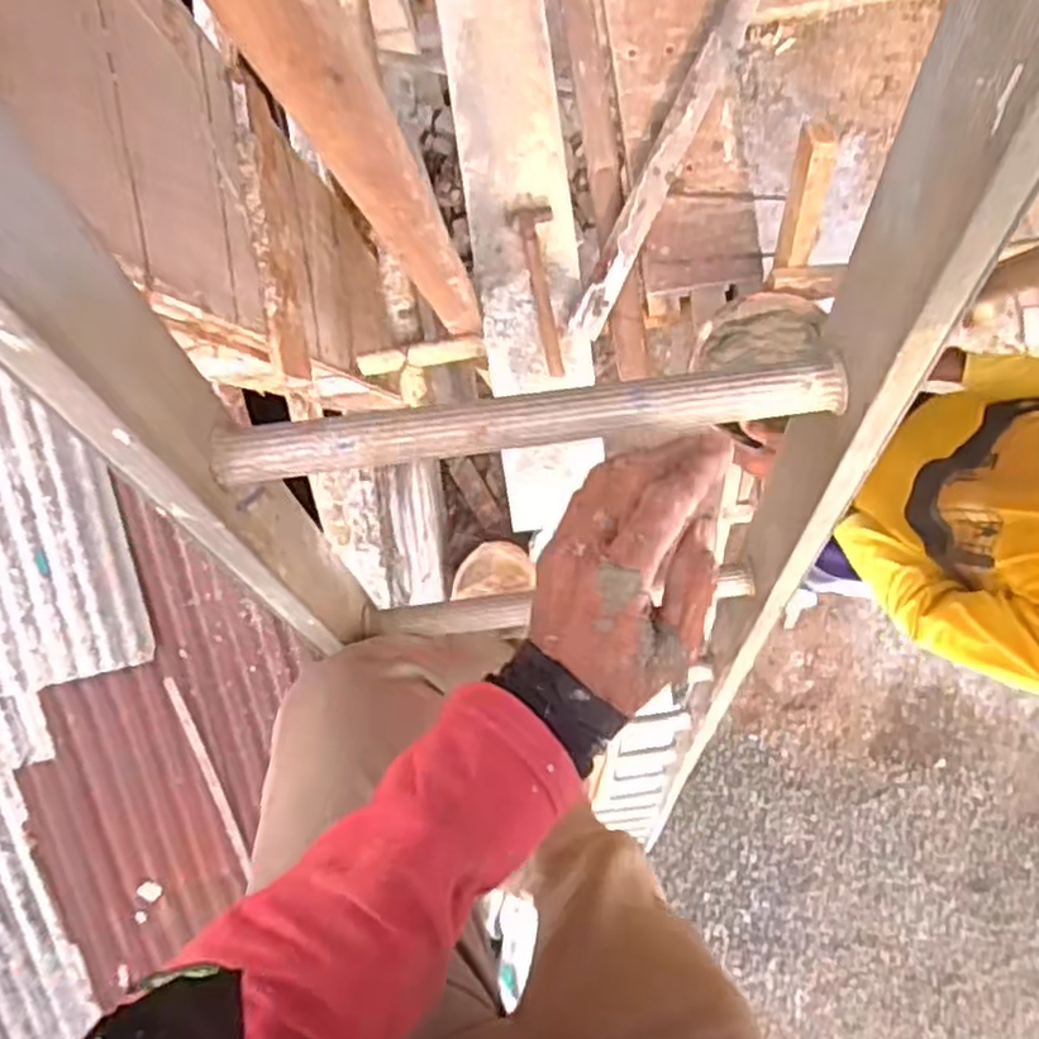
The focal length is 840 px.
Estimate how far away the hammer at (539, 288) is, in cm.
144.0
